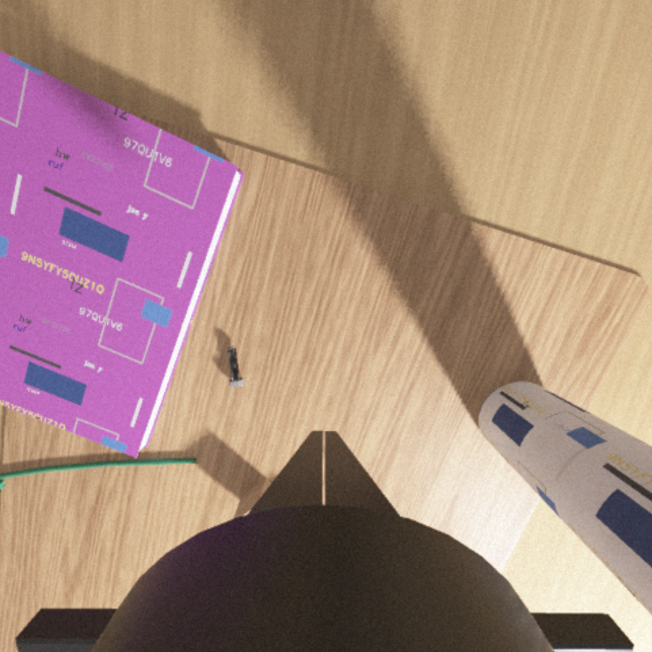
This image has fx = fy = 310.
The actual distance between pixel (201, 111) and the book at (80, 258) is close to 115 mm.
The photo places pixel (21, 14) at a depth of 188 mm.
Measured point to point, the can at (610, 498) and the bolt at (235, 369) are 201 mm apart.
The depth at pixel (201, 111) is 195 mm.
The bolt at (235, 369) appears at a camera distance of 212 mm.
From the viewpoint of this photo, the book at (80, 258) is 193 mm away.
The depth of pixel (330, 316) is 212 mm.
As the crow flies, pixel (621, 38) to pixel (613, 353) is 184 mm.
